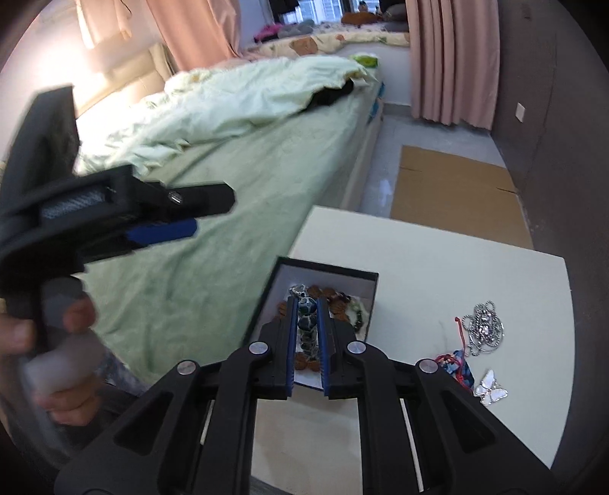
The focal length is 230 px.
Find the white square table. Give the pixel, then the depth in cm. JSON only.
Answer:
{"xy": [437, 266], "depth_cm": 26.4}

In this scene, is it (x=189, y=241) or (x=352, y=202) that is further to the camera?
(x=352, y=202)

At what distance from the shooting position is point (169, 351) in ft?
0.845

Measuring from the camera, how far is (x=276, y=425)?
18.6 cm

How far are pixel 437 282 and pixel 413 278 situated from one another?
32mm

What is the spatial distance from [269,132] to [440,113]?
4.363 ft

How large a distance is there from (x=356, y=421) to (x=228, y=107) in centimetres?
77.4

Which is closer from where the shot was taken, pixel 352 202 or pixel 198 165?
pixel 198 165

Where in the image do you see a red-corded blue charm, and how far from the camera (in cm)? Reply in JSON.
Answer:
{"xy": [458, 361], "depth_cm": 16.3}

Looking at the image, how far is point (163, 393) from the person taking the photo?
0.162ft

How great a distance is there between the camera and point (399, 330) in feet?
0.752

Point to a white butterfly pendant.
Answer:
(491, 388)

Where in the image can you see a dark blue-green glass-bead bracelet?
(307, 318)

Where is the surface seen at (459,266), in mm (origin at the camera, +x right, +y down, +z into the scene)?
(201, 29, 256)

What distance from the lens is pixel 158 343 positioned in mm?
267

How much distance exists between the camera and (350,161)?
59.4 cm

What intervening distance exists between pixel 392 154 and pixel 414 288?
113.7 centimetres

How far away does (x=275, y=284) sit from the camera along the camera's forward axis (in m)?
0.240

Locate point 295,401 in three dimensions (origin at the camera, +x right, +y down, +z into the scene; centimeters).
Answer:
(-1.0, 16.2, 20.2)

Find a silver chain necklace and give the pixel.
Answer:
(485,329)

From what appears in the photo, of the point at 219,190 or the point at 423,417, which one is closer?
the point at 423,417

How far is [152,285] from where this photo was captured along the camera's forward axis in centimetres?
32.8

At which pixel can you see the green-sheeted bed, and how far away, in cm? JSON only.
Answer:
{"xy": [247, 183], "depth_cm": 44.5}
